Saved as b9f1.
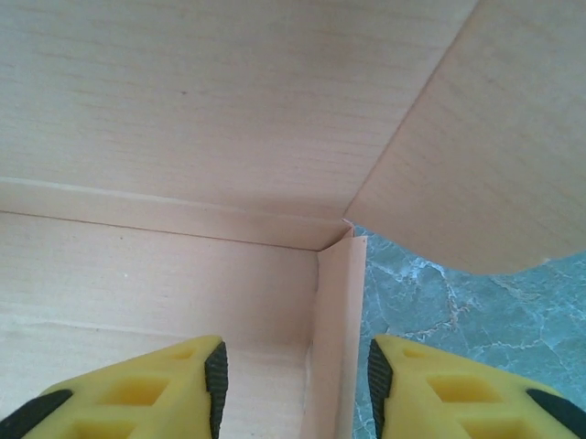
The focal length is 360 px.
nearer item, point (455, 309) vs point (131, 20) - point (131, 20)
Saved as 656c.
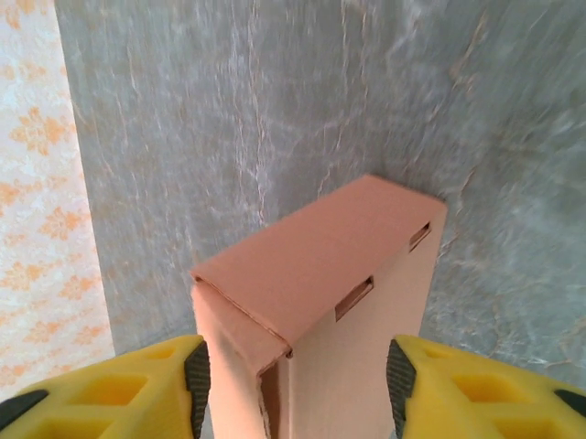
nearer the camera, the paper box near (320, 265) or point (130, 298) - the paper box near (320, 265)
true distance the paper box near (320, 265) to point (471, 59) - 9.1 cm
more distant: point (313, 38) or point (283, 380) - point (313, 38)
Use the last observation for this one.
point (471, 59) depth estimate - 12.6 cm
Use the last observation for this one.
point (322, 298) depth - 10.1 cm
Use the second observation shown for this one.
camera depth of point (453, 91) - 13.4 cm
